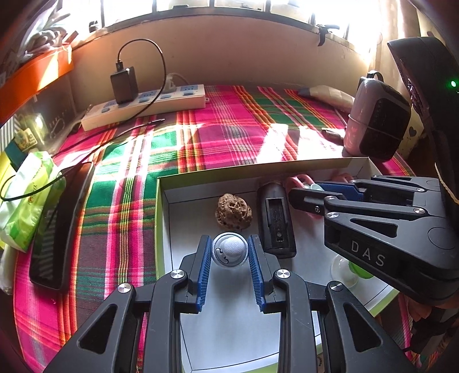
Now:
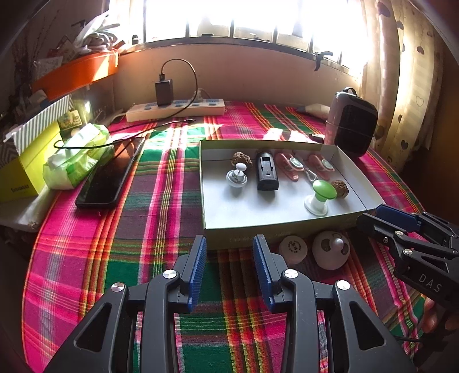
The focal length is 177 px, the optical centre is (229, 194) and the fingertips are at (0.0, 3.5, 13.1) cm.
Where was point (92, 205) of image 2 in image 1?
[45, 286]
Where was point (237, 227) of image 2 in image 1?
out of view
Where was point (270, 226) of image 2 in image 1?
out of view
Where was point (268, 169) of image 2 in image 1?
[279, 228]
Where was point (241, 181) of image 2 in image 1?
[234, 263]
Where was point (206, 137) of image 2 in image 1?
[178, 151]
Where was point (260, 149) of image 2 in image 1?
[263, 177]
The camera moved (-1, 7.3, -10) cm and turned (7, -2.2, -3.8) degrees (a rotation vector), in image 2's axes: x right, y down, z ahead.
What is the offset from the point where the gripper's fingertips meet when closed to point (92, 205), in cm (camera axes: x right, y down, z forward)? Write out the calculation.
In image 1: (45, 286)
Lens distortion: too large to triangulate
Depth by eye ≈ 17.5 cm
Right of the camera ≈ -17.3 cm
Down from the camera ≈ 1.3 cm
Offset = (right, down, depth) - fingertips = (-17.3, 1.3, 17.5) - (0.0, 3.5, 13.1) = (-17.3, -2.2, 4.4) cm
Between the fingers? no
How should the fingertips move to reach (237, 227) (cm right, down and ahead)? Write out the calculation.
In image 1: out of view, so can't triangulate
Depth by eye ≈ 13.6 cm
Right of the camera = (x - centre x) * depth / focal length = (237 - 229) * 13.6 / 177 = 0.6 cm
Down from the camera = (y - centre y) * depth / focal length = (227 - 194) * 13.6 / 177 = 2.5 cm
Offset = (right, down, depth) - fingertips = (0.6, 2.5, 13.6) - (0.0, 3.5, 13.1) = (0.6, -1.0, 0.5) cm
Between the fingers? maybe
